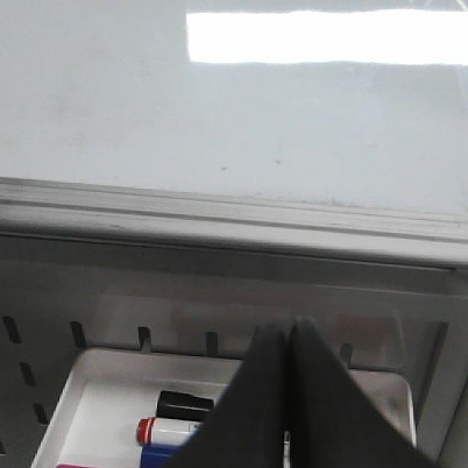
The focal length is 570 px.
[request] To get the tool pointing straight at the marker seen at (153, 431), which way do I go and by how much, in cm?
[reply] left by 7.4cm and down by 15.7cm
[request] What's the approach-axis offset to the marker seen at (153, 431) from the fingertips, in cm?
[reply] 15.9cm
